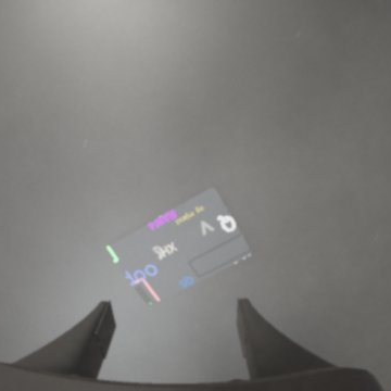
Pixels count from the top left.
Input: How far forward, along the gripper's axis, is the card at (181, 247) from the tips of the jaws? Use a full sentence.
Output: The fingertips would draw level with the card at (181, 247) after a forward move of 3.1 inches.
